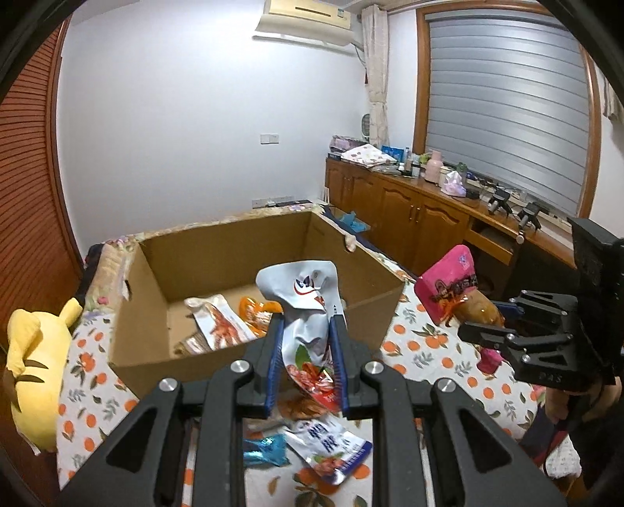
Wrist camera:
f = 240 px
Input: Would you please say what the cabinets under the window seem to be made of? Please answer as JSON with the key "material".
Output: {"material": "wood"}
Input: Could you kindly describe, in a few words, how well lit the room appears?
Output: Bright and evenly lit
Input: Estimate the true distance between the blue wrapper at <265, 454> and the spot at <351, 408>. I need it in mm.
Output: 189 mm
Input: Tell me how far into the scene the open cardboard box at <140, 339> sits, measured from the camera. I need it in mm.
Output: 209 mm
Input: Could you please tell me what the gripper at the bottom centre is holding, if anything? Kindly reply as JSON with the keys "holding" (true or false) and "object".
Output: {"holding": true, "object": "a shiny, mostly silver-white snack packet"}
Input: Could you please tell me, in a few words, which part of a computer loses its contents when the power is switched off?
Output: The RAM (main memory)
